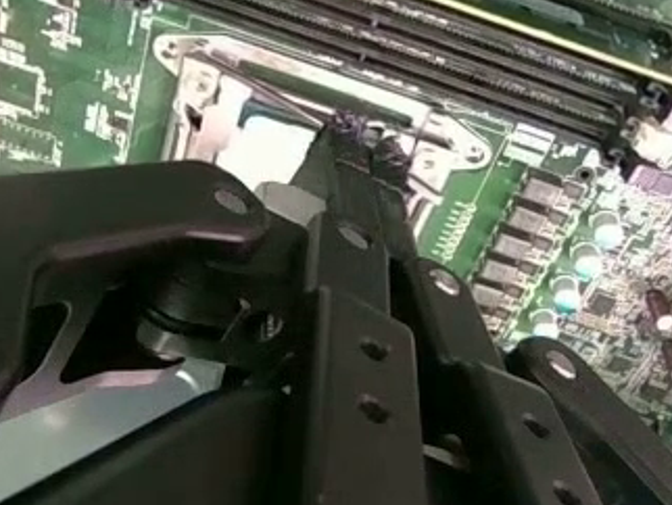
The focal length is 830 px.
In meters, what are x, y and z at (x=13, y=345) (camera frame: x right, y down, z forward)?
(-0.029, 0.008, 0.072)

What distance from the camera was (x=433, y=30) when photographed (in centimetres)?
22.2

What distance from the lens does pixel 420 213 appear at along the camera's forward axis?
0.838 ft

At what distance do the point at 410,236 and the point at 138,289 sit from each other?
0.05 metres

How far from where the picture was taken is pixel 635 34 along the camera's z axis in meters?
0.21

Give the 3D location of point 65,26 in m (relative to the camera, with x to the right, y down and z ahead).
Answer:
(-0.080, -0.067, 0.238)

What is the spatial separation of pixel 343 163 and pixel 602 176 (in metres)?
0.12

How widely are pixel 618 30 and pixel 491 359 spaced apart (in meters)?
0.13

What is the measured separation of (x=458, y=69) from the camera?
0.23 meters

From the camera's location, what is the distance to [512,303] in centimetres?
27.4

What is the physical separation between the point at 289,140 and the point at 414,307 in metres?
0.13

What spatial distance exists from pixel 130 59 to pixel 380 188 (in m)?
0.12

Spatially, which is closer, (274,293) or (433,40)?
(274,293)

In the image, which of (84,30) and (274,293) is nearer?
(274,293)

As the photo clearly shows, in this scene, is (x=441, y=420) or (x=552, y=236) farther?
(x=552, y=236)

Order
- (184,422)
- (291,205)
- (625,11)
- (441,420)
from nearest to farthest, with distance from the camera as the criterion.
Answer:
1. (184,422)
2. (441,420)
3. (291,205)
4. (625,11)

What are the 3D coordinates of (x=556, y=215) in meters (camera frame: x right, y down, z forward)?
(0.066, -0.011, 0.253)

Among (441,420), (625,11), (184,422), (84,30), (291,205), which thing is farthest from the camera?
(84,30)

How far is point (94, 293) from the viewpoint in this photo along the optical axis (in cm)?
9.5

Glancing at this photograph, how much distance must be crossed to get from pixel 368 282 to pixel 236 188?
0.02 meters

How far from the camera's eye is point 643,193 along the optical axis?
0.24m

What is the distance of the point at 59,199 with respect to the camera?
0.309 feet

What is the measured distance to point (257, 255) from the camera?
0.11m
